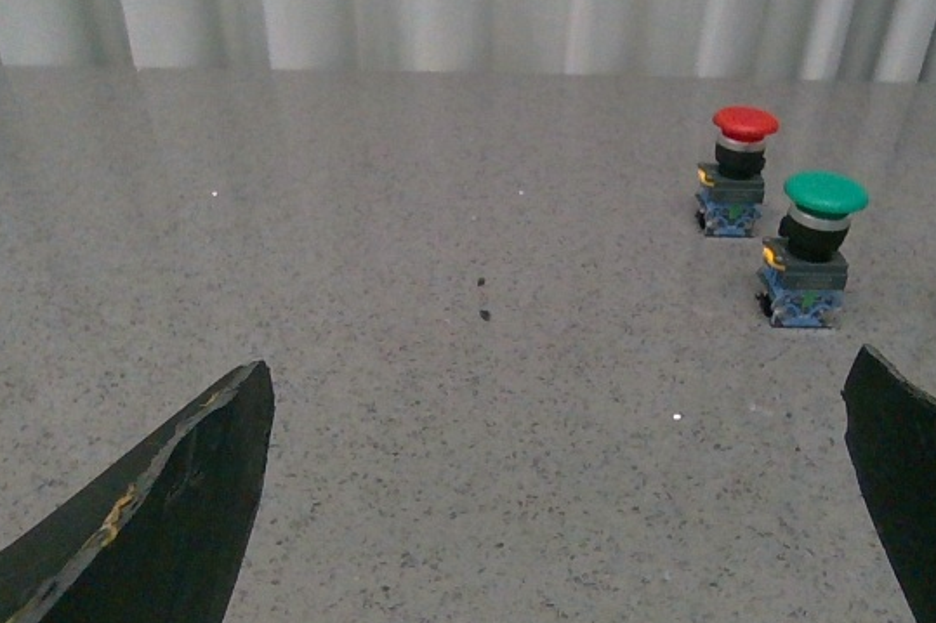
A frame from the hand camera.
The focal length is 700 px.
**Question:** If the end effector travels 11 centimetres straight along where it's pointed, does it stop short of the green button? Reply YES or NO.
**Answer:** YES.

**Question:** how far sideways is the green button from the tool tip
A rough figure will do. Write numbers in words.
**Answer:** Right: fifteen centimetres.

